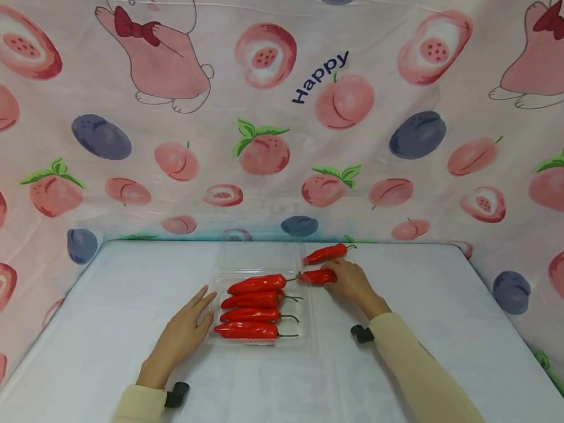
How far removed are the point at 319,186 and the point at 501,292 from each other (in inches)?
19.13

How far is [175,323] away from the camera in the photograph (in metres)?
0.502

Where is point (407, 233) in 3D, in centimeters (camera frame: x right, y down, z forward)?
(33.9, 6.7, 77.9)

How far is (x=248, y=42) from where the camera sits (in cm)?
41.3

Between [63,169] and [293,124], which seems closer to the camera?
[293,124]

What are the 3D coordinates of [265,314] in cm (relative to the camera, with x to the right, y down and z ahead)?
(-3.6, 24.0, 59.1)

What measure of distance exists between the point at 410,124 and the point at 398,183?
6.10 inches

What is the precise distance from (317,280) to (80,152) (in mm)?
586

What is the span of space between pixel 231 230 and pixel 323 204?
0.276 m

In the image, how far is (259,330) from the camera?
1.824ft

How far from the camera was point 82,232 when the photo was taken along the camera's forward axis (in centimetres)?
70.3

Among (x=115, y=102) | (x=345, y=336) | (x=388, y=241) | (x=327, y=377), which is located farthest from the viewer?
(x=388, y=241)

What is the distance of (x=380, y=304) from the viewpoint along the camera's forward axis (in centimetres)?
55.0

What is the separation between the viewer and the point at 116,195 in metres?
0.644

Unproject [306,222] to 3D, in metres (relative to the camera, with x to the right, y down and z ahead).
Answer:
(0.065, 0.032, 0.756)

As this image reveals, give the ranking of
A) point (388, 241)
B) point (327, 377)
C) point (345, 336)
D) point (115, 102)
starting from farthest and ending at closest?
1. point (388, 241)
2. point (345, 336)
3. point (327, 377)
4. point (115, 102)

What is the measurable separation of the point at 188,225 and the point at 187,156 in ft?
0.878

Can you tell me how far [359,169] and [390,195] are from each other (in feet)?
0.437

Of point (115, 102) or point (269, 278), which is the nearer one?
point (115, 102)

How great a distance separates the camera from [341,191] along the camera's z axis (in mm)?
645

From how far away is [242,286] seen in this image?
24.06 inches

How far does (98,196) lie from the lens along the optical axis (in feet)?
2.108

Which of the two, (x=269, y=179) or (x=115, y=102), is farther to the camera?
(x=269, y=179)
